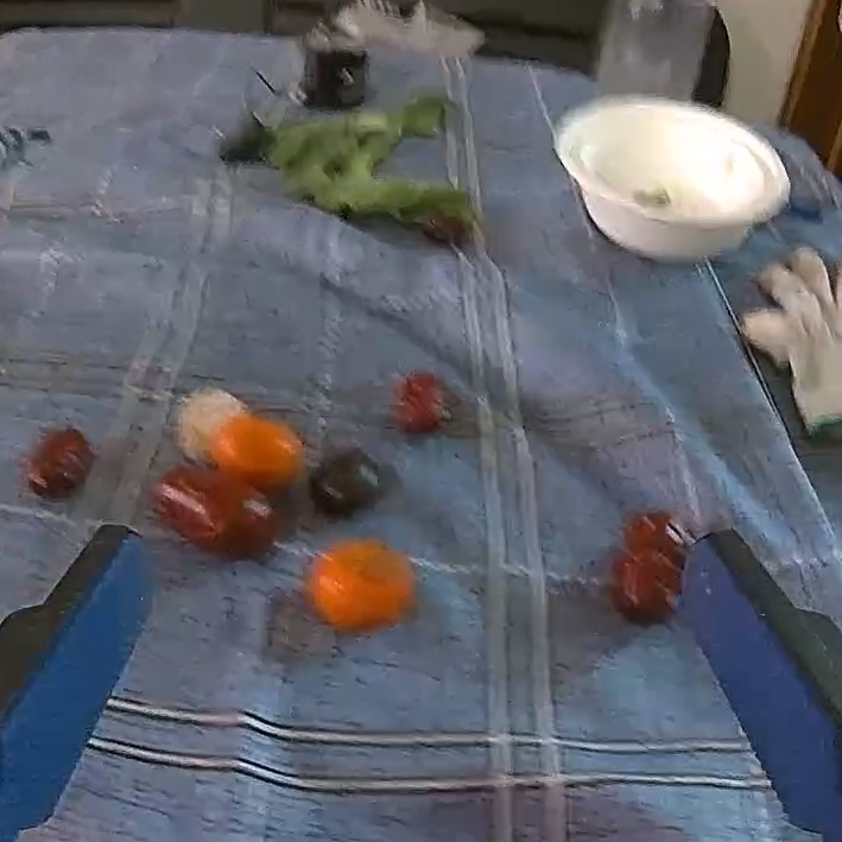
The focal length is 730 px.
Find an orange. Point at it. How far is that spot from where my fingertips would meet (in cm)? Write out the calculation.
Where the fingertips would meet: at (422, 532), depth ≈ 12.9 cm
Orange: at (358, 587), depth ≈ 21.5 cm
Ahead = object depth - fingertip depth = 21.5 - 12.9 = 8.6 cm
Right of the fingertips ≈ -1.9 cm
Down from the fingertips ≈ 4.2 cm
Distance = sqrt(ahead^2 + right^2 + down^2) = sqrt(8.6^2 + (-1.9)^2 + 4.2^2) = 9.8 cm
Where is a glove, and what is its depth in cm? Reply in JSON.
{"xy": [833, 340], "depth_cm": 34.1}
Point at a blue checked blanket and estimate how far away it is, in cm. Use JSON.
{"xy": [502, 822], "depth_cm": 17.2}
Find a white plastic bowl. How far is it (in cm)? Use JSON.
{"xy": [675, 178], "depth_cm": 47.3}
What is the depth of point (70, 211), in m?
0.402
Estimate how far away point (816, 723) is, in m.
0.065
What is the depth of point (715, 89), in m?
1.306
